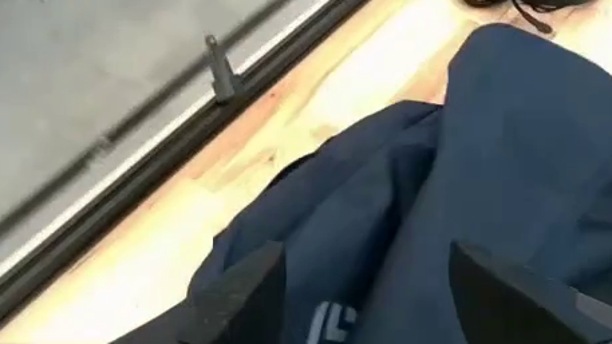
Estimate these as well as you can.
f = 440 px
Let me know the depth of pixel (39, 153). 1609 mm
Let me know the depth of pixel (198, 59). 1784 mm
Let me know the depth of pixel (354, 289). 187 mm
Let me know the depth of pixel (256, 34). 1833 mm
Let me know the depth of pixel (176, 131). 370 mm
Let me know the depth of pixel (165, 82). 1733 mm
